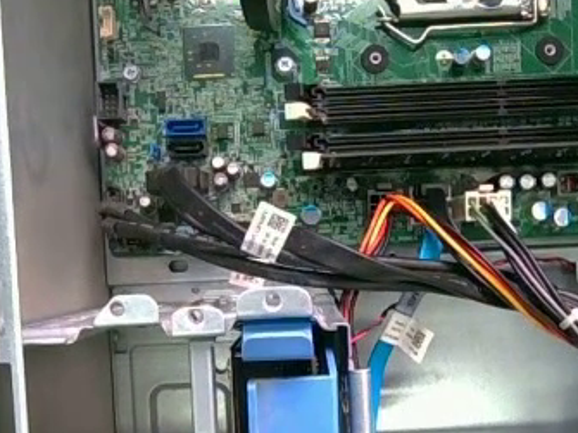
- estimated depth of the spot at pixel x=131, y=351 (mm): 309
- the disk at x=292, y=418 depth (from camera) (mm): 155
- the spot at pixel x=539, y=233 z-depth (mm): 297
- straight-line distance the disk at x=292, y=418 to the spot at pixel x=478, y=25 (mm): 210
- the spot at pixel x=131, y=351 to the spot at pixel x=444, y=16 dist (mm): 201
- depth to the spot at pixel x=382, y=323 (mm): 264
